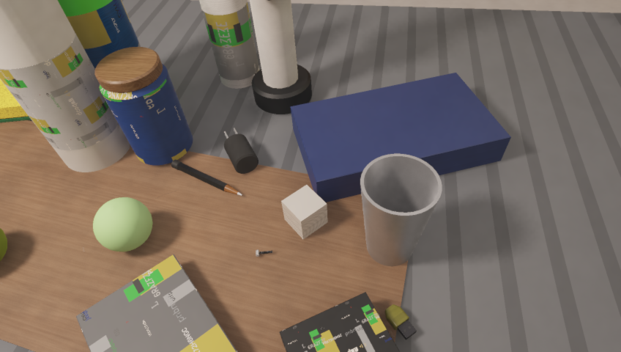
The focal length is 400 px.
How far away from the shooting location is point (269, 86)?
1.829 feet

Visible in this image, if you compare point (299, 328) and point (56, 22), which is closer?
point (299, 328)

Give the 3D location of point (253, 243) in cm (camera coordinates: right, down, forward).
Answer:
(-6.1, 7.2, 43.2)

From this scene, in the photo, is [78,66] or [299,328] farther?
[78,66]

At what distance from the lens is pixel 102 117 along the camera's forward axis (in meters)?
0.48

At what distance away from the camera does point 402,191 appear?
1.284ft

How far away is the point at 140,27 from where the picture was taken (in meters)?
0.76

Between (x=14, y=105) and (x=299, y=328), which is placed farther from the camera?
(x=14, y=105)

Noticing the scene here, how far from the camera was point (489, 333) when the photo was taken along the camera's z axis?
0.36 meters

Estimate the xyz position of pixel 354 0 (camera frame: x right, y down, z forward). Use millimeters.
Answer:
(247, -994, 2278)

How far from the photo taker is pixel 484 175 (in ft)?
1.57

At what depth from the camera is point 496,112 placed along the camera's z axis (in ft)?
1.80

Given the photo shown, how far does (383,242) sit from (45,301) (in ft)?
1.11

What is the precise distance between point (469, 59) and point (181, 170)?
0.47 meters

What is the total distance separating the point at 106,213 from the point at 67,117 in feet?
0.44

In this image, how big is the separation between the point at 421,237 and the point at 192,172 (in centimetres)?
27.9

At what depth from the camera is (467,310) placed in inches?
14.72
